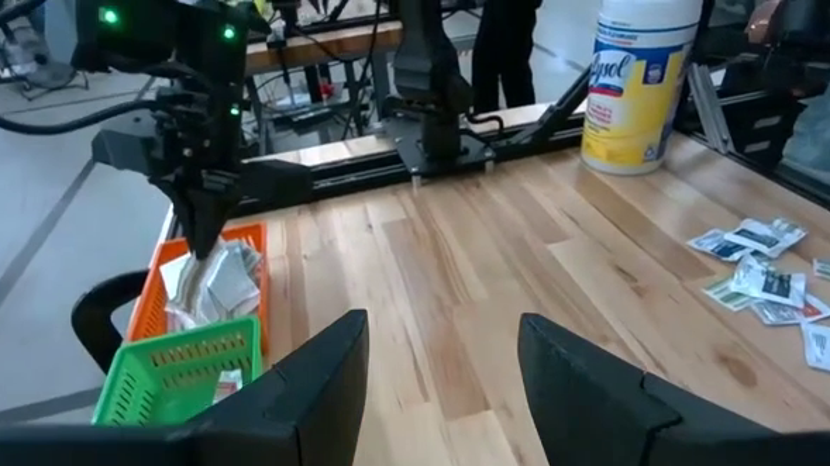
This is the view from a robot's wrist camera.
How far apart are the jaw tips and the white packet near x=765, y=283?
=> 44.0 cm
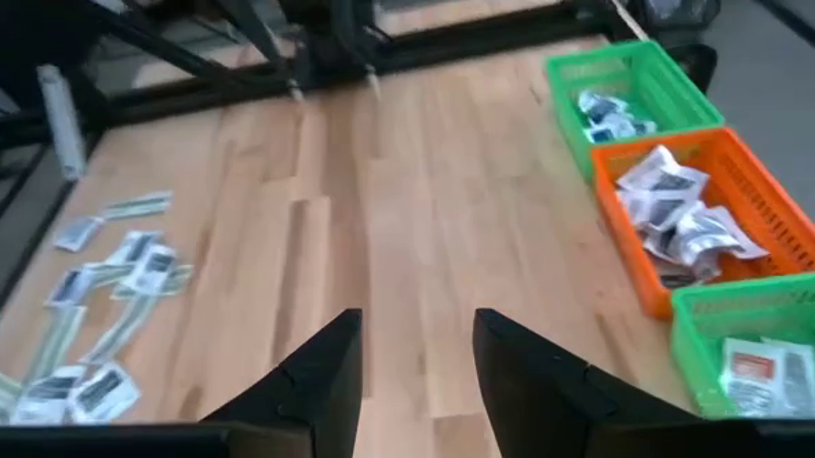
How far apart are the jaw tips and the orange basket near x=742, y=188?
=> 37.2 cm
